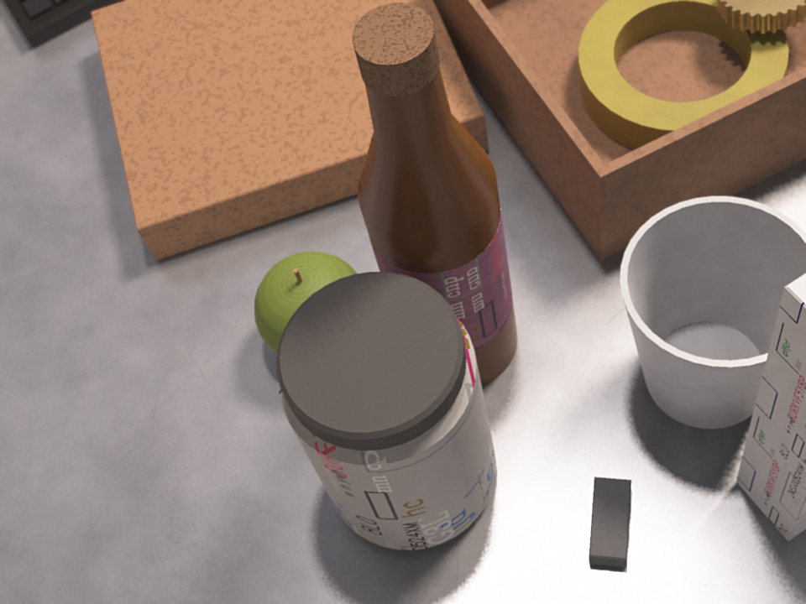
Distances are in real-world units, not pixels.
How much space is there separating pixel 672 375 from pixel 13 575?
339 mm

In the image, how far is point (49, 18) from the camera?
0.771m

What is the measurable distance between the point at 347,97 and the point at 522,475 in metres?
0.242

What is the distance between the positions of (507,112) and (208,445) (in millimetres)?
251

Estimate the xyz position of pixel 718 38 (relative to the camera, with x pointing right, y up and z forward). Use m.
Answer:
(0.186, 0.156, 0.693)

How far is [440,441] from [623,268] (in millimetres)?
119

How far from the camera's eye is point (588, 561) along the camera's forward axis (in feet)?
1.799

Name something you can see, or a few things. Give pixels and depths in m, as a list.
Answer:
- cup [709, 303]: 0.586 m
- block [609, 522]: 0.544 m

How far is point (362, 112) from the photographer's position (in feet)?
2.183

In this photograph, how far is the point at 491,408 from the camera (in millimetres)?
596

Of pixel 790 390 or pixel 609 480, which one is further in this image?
pixel 609 480

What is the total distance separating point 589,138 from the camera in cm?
66.9

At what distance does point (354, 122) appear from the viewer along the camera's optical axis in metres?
0.662

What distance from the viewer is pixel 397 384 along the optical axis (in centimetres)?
46.4

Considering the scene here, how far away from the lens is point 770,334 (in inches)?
22.37

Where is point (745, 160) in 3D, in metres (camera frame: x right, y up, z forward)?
(0.180, 0.074, 0.617)

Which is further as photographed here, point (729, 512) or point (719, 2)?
point (719, 2)

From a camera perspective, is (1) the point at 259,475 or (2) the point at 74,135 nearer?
(1) the point at 259,475
